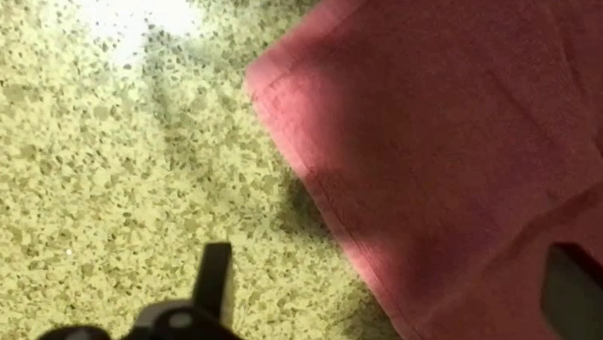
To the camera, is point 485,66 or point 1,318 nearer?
point 485,66

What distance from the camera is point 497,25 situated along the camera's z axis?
0.936 feet

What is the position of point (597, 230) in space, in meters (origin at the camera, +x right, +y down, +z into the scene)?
(0.159, 0.033, 0.315)

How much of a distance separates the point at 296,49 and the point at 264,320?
0.486 feet

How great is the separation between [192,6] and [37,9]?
0.238ft

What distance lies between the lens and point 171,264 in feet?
1.013

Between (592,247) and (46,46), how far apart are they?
0.300m

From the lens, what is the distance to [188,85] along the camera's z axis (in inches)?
11.27

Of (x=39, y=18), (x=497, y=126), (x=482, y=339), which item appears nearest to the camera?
(x=39, y=18)

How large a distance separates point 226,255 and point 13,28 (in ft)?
0.644

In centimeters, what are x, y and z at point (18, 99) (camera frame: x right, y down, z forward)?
(-13.9, -3.5, 28.4)

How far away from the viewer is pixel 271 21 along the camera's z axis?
0.283 meters

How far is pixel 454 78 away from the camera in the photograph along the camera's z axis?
289 mm

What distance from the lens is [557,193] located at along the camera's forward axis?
307 millimetres

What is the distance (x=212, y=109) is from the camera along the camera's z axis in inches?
11.41

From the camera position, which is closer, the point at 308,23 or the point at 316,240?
the point at 308,23

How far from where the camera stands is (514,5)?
284 millimetres

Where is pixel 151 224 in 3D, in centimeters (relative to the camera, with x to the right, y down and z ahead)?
(-8.0, 2.9, 30.3)

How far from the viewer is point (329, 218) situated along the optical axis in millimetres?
303

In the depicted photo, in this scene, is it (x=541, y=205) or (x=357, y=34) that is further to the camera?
(x=541, y=205)

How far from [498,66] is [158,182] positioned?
17.9 centimetres

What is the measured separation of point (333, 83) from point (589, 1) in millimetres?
128

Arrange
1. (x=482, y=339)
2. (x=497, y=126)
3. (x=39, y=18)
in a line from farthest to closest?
(x=482, y=339) > (x=497, y=126) > (x=39, y=18)
